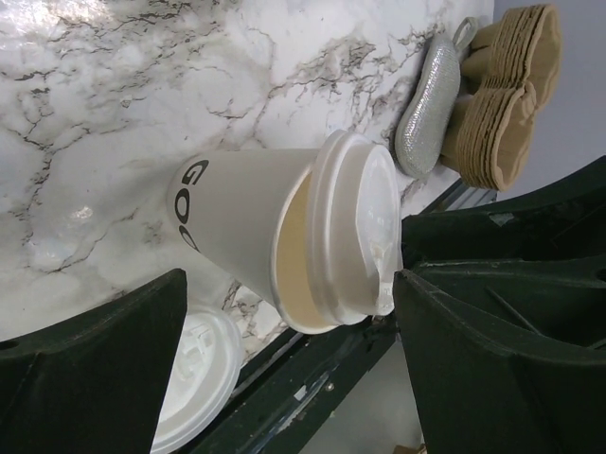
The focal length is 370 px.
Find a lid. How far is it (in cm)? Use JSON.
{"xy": [354, 221], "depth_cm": 13.8}
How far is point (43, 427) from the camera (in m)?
0.069
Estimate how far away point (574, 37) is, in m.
0.487
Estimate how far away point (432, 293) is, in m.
0.113
